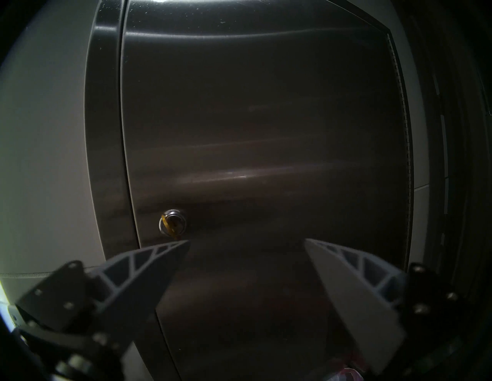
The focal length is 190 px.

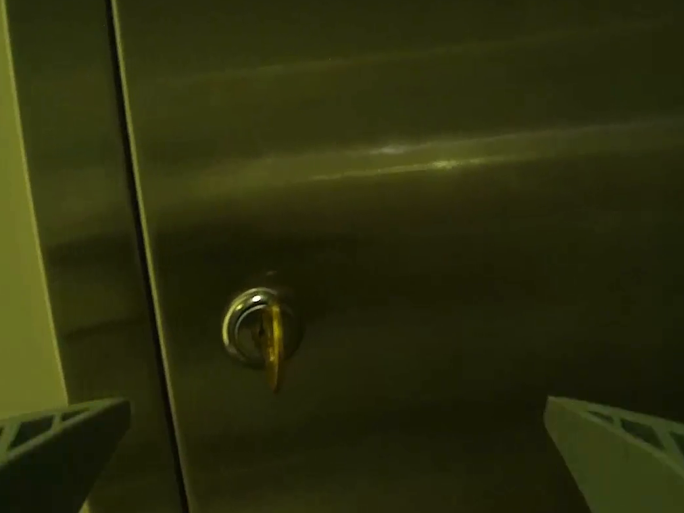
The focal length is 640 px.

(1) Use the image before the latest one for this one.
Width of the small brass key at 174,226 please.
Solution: 0.020m
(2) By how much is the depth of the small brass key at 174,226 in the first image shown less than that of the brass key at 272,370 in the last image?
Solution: 0.035m
